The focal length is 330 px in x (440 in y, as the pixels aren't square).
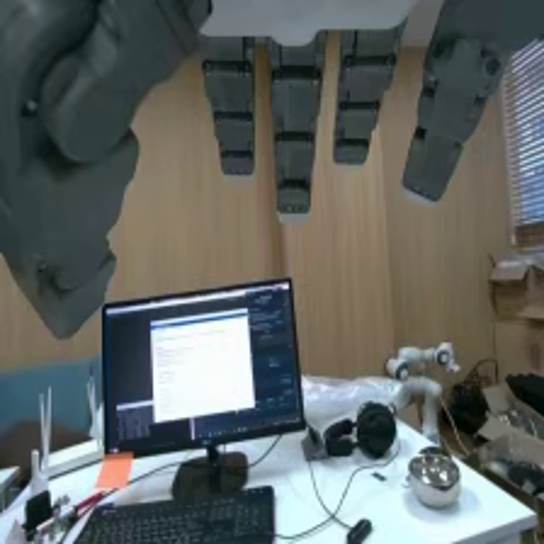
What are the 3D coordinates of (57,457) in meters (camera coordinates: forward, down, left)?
(1.091, 0.466, 0.723)

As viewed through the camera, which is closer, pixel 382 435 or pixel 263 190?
pixel 382 435

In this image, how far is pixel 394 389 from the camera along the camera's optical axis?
1129mm

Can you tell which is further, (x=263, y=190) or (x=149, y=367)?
(x=263, y=190)

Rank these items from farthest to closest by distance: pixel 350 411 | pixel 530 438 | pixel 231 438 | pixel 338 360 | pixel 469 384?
1. pixel 469 384
2. pixel 338 360
3. pixel 530 438
4. pixel 350 411
5. pixel 231 438

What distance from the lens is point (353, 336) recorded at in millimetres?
2598

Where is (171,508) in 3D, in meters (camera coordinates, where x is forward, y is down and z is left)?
(0.794, 0.431, 0.251)

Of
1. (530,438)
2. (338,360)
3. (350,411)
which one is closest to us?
(350,411)

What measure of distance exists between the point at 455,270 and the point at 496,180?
0.835m

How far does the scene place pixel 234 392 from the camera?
36.53 inches

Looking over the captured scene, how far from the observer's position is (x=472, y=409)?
276.0cm

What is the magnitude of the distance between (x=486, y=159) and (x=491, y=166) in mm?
73

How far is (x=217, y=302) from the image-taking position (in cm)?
96.0

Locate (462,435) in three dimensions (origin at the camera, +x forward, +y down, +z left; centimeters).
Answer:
(268.9, 101.4, -152.4)

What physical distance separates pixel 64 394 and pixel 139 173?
129.1 cm

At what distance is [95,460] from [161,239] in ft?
5.371

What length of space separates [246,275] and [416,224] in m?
1.619

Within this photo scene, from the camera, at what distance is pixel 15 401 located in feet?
7.063

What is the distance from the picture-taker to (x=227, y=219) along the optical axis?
2683mm

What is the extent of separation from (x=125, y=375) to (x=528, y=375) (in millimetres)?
2610

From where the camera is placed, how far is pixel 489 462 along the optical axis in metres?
1.895

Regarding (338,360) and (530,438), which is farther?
(338,360)

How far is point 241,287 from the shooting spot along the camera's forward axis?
38.17 inches
